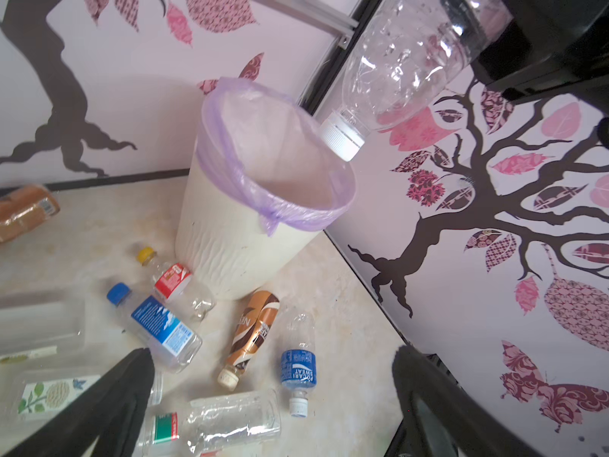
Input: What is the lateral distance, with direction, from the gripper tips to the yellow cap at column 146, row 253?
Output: Approximately 0.218 m left.
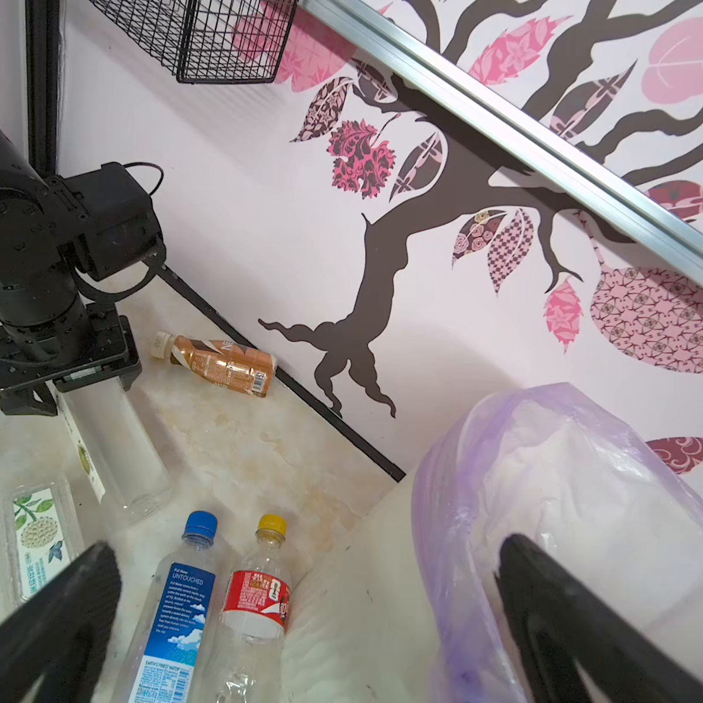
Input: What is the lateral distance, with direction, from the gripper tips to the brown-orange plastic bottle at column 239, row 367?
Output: Approximately 0.084 m left.
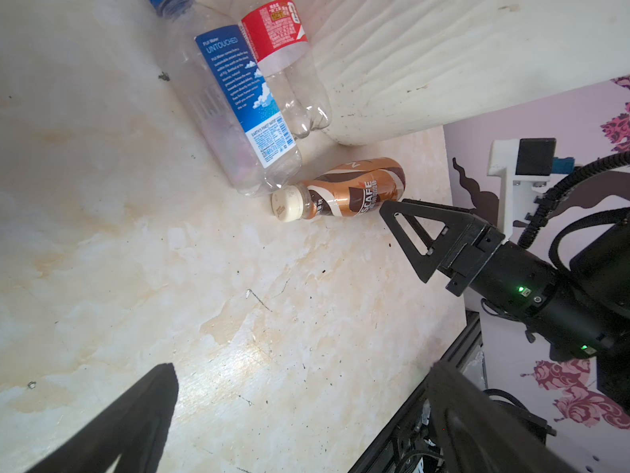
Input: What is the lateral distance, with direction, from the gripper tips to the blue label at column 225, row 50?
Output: Approximately 0.048 m left.
